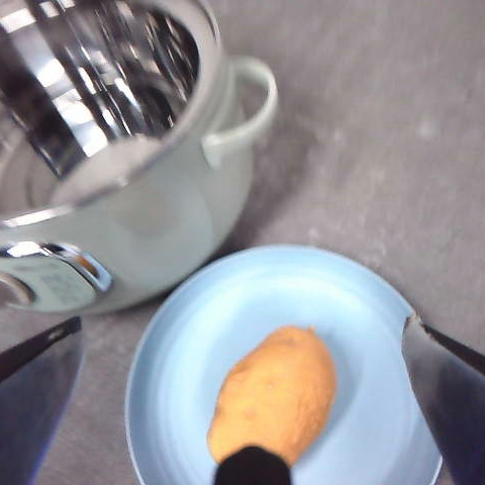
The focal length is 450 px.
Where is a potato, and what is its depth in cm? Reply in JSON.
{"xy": [277, 395], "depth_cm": 25.2}
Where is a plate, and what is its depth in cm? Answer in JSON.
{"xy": [208, 334], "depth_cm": 33.4}
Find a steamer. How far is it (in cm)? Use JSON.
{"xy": [67, 121], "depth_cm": 39.6}
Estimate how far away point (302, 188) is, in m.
0.397
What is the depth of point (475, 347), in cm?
30.7
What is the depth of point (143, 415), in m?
0.302
